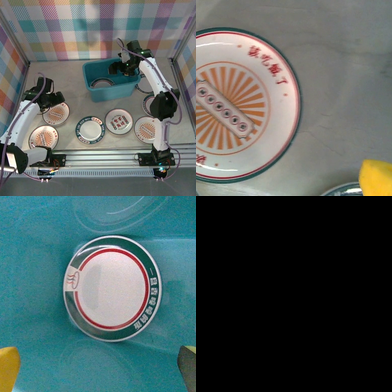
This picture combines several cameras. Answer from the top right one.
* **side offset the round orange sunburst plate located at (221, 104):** 6 centimetres to the left
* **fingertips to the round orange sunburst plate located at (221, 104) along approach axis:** 14 centimetres
